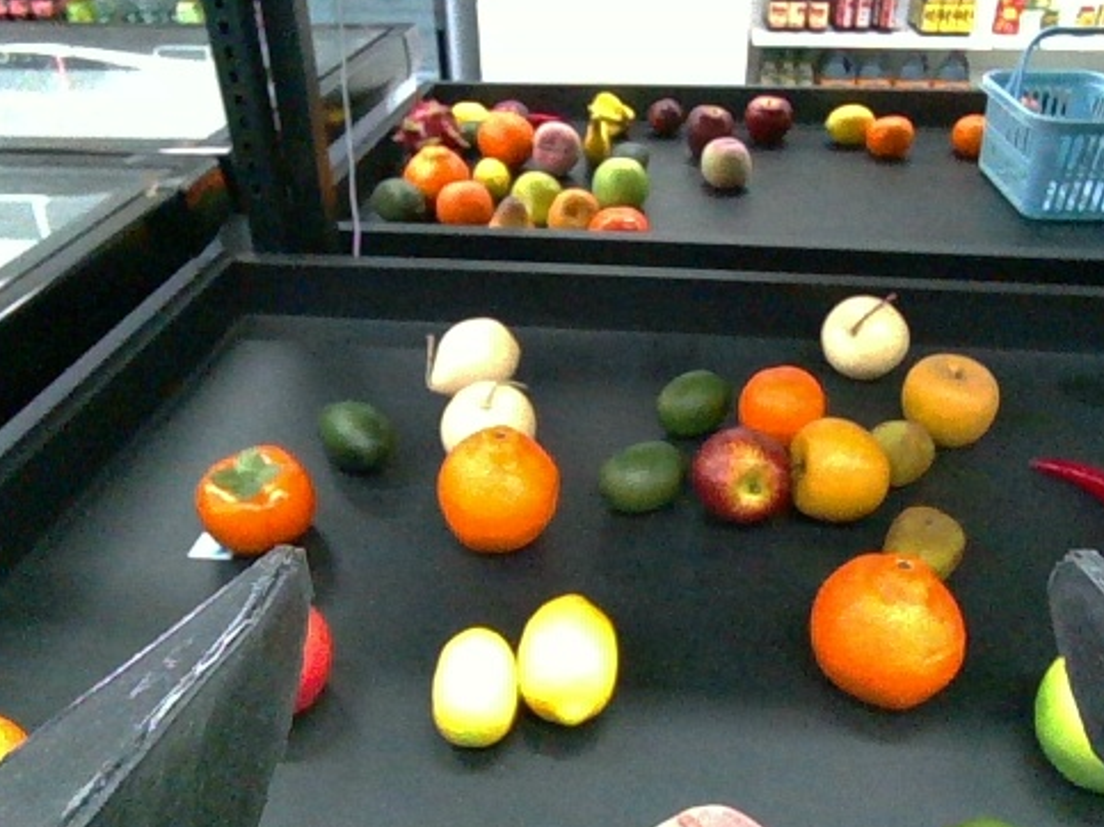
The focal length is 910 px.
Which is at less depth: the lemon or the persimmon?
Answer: The lemon.
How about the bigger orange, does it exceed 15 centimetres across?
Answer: No.
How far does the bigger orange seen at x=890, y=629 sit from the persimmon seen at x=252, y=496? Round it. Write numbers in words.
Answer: Forty-nine centimetres.
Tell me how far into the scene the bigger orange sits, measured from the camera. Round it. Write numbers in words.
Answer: Fifty-nine centimetres.
